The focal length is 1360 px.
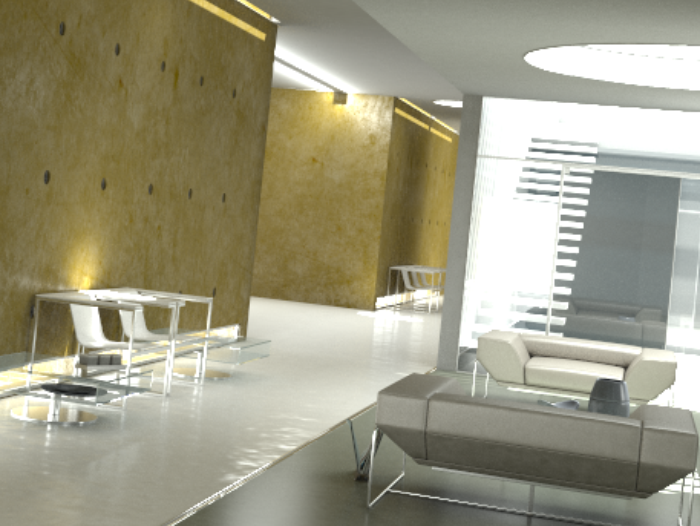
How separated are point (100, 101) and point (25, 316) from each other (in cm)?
176

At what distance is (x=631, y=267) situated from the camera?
1306 centimetres

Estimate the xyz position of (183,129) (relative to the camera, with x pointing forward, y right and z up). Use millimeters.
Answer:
(11504, -1427, 1139)

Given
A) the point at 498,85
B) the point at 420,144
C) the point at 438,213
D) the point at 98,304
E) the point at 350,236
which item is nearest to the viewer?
the point at 98,304

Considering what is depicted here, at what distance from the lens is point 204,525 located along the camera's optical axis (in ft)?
19.4

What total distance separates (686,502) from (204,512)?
119 inches

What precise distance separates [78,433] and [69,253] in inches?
79.7

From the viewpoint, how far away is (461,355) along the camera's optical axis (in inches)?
529

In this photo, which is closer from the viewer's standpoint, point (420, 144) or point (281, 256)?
point (281, 256)

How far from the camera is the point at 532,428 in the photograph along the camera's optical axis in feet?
21.2

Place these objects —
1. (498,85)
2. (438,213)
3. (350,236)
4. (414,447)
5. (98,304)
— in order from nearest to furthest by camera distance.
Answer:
(414,447) < (98,304) < (498,85) < (350,236) < (438,213)

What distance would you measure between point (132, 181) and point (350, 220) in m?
10.6

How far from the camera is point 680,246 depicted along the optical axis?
1297cm

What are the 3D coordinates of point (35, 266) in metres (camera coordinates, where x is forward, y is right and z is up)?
(8.94, -2.09, -0.02)

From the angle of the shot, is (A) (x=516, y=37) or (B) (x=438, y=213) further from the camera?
(B) (x=438, y=213)

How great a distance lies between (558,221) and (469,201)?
2.87ft

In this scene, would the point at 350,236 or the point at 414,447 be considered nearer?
the point at 414,447

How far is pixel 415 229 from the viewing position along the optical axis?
24.1m

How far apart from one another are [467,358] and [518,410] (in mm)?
6958

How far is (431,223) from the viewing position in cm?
2574

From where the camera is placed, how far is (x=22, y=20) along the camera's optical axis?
328 inches

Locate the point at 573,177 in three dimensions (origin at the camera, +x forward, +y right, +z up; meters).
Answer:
(13.16, 2.13, 0.83)

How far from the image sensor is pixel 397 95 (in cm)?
2071
